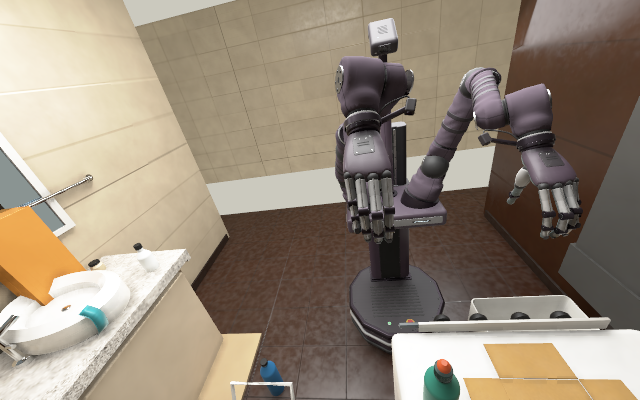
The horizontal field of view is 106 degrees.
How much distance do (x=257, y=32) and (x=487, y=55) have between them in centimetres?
324.3

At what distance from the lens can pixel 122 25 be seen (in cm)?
186.8

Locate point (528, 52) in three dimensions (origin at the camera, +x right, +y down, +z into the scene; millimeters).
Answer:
(1442, -1020, 1678)

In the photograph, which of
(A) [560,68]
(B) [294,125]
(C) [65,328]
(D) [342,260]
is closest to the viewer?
(C) [65,328]

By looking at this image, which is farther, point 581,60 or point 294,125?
point 294,125

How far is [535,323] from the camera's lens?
720 millimetres

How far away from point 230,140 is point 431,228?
355.9cm

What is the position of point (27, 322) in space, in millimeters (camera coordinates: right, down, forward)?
(-1306, 547, 1084)

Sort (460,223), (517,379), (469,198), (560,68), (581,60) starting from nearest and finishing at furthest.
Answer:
(517,379), (581,60), (560,68), (460,223), (469,198)

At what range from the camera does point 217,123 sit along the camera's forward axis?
4.186m

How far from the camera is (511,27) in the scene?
3192mm

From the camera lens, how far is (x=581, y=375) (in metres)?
0.621

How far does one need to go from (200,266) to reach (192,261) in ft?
0.432

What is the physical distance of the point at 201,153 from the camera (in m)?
4.496

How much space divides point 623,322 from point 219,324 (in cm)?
238.9

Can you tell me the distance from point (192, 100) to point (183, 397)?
13.335ft

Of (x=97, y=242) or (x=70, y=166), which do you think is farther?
(x=97, y=242)

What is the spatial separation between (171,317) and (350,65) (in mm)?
1565

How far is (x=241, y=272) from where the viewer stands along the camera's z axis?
7.957ft

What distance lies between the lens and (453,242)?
7.440 feet

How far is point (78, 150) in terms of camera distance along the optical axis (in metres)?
1.477

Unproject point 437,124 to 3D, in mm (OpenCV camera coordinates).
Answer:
(1877, -1206, 3877)

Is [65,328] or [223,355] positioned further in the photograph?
[223,355]
